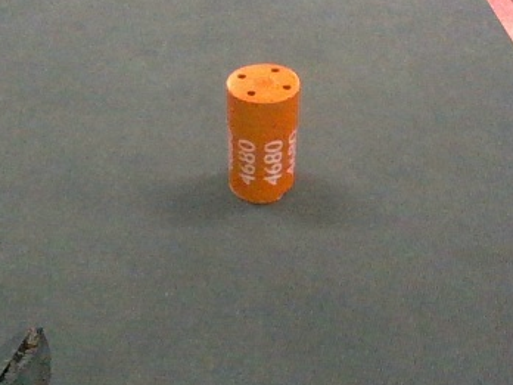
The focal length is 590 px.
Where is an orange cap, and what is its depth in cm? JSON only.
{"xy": [261, 89], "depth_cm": 34.9}
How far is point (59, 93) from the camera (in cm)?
50.3
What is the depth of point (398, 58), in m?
0.55
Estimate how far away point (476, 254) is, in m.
0.36
